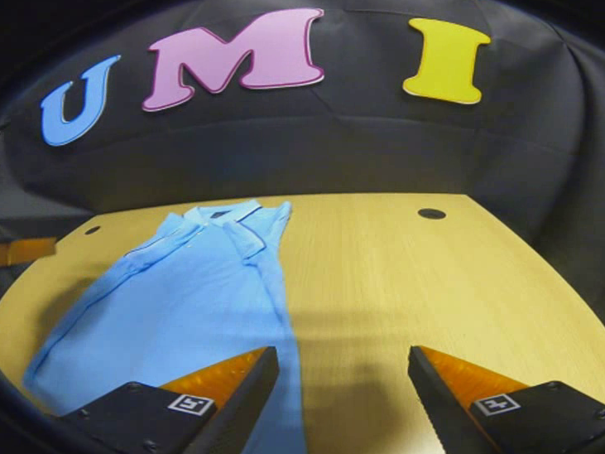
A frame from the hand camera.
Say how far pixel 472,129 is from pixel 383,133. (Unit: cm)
21.3 cm
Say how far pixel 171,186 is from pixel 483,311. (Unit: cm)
73.4 cm
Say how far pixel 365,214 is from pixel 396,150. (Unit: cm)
19.4 cm
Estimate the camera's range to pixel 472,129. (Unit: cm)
42.3 cm
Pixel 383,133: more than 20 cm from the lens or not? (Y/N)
Y
